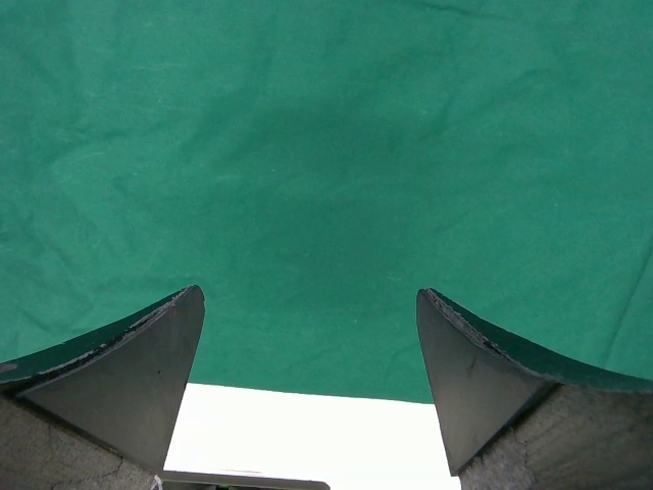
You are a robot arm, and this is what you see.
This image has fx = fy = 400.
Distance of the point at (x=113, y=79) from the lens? Roughly 25 centimeters.
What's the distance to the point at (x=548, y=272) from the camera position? About 31 centimeters.
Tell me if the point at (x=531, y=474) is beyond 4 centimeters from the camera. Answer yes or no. Yes
